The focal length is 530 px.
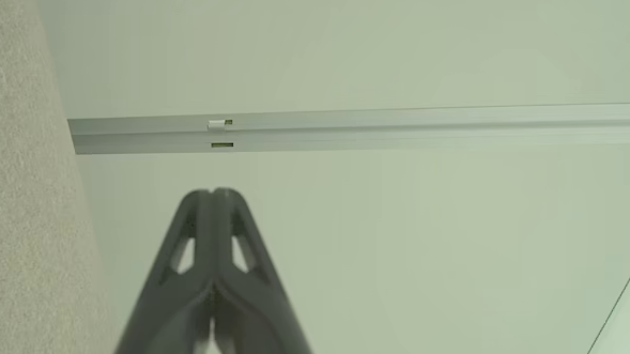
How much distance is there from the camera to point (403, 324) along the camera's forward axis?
1092 millimetres

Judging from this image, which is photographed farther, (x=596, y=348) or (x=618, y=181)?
(x=596, y=348)

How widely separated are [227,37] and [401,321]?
0.68 meters

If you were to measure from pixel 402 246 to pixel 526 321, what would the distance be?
0.33 meters

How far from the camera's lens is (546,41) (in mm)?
762

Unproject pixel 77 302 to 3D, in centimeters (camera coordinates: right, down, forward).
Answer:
(-19.5, 10.5, 40.6)

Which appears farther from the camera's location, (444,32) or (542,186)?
(542,186)

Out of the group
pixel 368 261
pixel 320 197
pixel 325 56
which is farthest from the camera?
pixel 368 261

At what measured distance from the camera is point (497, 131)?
823 millimetres

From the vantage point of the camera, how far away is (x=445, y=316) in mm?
1087

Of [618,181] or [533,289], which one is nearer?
[618,181]

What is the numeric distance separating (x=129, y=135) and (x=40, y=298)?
46.9 cm

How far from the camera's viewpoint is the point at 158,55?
0.69 meters

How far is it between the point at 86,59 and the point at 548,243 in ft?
2.68

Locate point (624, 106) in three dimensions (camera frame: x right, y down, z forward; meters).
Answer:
(0.420, -0.099, 0.823)

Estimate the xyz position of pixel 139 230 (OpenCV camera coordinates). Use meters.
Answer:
(-0.301, 0.093, 0.874)

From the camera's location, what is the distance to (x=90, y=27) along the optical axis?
651 mm

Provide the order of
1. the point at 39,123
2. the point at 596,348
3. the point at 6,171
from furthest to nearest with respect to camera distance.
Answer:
the point at 596,348 > the point at 39,123 > the point at 6,171

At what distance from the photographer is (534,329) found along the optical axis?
1129 millimetres

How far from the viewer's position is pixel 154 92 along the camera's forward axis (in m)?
0.72

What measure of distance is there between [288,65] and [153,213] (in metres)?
0.34

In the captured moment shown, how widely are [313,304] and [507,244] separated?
0.35 metres

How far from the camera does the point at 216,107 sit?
0.75 metres
